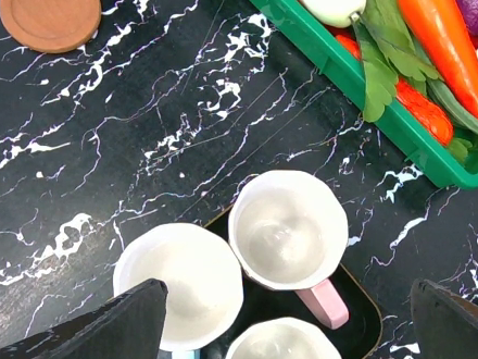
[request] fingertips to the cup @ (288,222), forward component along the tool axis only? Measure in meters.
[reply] About 0.127 meters.
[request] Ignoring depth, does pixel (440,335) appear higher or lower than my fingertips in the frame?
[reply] Pixel (440,335) is lower in the frame.
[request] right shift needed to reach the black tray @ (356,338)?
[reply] Yes.
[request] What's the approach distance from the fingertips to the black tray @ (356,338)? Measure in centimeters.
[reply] 10.3 centimeters from the fingertips.
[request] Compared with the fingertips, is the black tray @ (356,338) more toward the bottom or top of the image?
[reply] The black tray @ (356,338) is nearer the bottom of the image than the fingertips.
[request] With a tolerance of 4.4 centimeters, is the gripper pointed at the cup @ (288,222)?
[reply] No.
